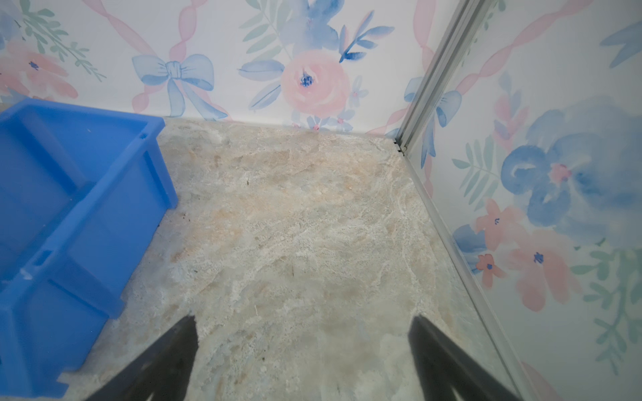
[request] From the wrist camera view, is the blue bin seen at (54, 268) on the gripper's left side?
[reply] yep
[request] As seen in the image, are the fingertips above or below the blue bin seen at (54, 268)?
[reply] below
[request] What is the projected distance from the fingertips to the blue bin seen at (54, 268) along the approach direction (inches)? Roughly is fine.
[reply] 2 in
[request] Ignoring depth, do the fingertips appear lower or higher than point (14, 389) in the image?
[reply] higher
